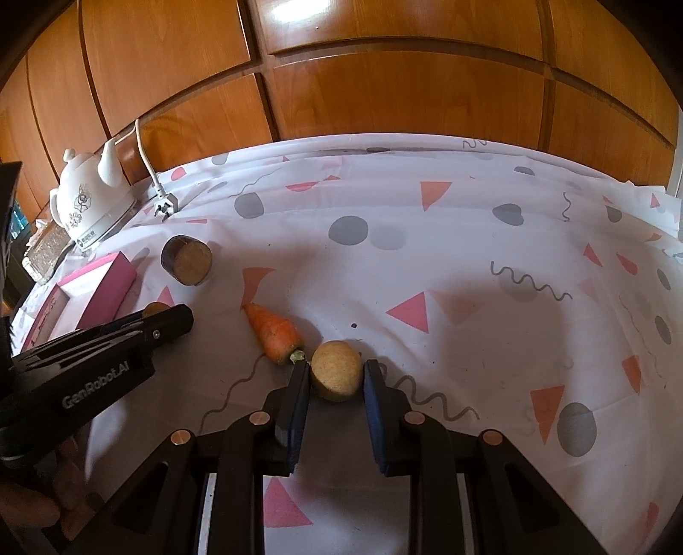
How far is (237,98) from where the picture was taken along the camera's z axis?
0.901 ft

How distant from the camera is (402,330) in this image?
0.449 ft

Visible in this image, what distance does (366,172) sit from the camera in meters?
0.25

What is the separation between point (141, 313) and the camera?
0.461ft

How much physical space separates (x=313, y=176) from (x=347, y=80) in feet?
0.48

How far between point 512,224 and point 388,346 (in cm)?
15.3

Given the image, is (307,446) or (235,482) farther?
(307,446)

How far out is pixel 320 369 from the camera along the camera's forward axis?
0.11 metres

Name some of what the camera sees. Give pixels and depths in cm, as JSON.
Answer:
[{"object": "carrot", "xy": [273, 333], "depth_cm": 12.7}, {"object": "yellowish round fruit", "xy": [335, 376], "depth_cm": 10.7}]

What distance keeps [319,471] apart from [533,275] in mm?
177

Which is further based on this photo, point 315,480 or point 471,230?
point 471,230

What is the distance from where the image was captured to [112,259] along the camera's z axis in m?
0.19

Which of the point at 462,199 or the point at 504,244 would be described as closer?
the point at 504,244

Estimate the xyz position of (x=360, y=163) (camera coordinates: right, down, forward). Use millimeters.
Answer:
(29, -150, 265)

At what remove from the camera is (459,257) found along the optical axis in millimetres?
165

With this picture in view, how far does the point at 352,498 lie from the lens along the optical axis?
0.08 meters

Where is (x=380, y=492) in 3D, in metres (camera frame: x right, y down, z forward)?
(0.018, 0.078, 0.084)

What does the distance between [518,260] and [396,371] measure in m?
0.12
